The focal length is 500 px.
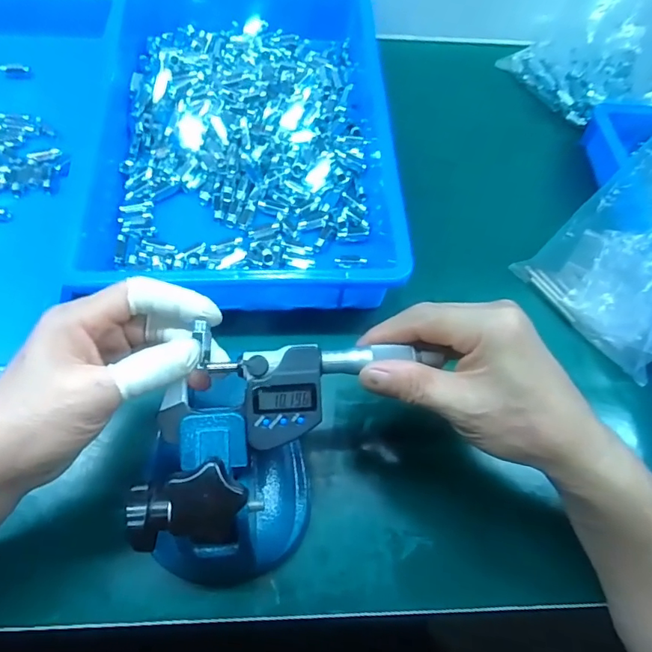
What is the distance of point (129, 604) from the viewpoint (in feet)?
0.995

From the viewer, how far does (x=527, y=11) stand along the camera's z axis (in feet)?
1.812

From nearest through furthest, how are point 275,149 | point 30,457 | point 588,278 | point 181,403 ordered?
1. point 30,457
2. point 181,403
3. point 588,278
4. point 275,149

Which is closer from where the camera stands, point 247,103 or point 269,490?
point 269,490

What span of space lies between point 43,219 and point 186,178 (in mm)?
123

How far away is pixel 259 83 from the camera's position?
0.469 meters

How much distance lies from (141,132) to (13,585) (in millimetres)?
372

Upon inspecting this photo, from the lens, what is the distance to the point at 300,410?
0.277m

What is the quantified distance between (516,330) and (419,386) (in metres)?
0.059

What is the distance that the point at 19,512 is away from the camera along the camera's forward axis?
1.044ft

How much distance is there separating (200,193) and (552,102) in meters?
0.383

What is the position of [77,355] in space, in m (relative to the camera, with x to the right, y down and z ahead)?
(-0.129, 0.015, 0.258)

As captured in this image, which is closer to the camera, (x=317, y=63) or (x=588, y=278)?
(x=588, y=278)

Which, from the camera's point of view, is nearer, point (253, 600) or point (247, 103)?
point (253, 600)

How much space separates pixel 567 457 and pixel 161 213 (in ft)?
1.174

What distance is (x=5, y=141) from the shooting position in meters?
0.454

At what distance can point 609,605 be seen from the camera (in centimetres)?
30.7

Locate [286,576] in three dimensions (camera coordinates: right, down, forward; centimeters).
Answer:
(-2.6, 16.1, 31.6)

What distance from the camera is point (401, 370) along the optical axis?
0.279 metres

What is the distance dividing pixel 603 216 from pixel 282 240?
9.97 inches

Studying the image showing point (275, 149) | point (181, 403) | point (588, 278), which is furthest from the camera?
point (275, 149)

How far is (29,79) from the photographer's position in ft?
1.621

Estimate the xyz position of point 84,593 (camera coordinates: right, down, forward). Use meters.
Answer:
(-0.151, 0.167, 0.305)
